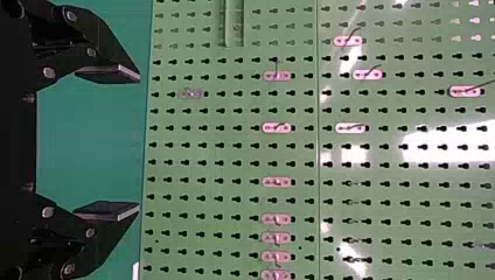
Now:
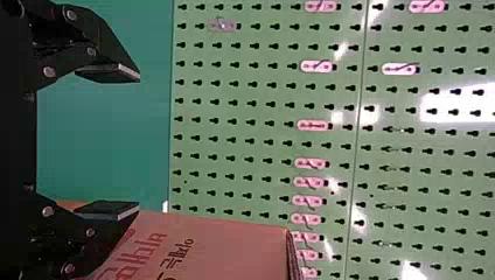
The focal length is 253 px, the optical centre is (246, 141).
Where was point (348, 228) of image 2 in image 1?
out of view
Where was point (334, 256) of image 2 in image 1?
out of view
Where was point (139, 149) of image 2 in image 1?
hidden
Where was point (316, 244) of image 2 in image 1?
out of view
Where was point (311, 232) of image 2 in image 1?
out of view
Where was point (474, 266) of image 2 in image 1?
out of view
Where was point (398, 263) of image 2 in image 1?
out of view
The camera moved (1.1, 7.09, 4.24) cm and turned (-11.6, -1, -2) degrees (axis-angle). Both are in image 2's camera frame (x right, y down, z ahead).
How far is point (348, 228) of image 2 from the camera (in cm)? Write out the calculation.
In image 1: out of view, so can't triangulate
Depth by eye ≈ 69.7 cm
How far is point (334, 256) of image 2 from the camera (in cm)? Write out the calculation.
In image 1: out of view, so can't triangulate
Depth by eye ≈ 71.8 cm
